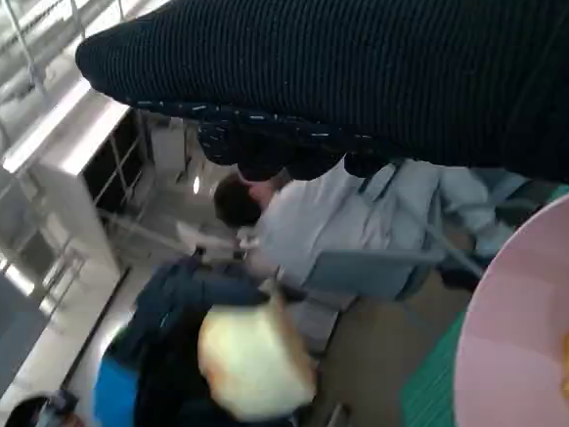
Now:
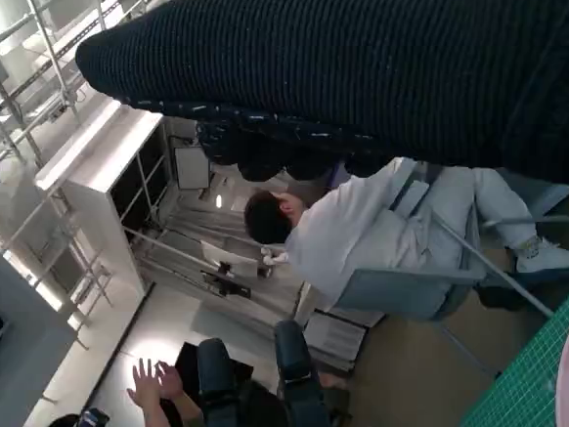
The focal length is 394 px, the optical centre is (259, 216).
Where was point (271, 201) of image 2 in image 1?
[242, 186]
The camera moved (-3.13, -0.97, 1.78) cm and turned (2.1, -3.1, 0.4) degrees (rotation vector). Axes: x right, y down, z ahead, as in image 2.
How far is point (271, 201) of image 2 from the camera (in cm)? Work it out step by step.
In image 1: (242, 186)
Lens distortion: small
Corrected for the turn = (242, 186) rotated by (-2.1, 3.1, -0.4) degrees = (263, 201)
Disparity in x = 263 - 271 = -8 px, too small to triangulate
Depth by eye: about 149.7 cm
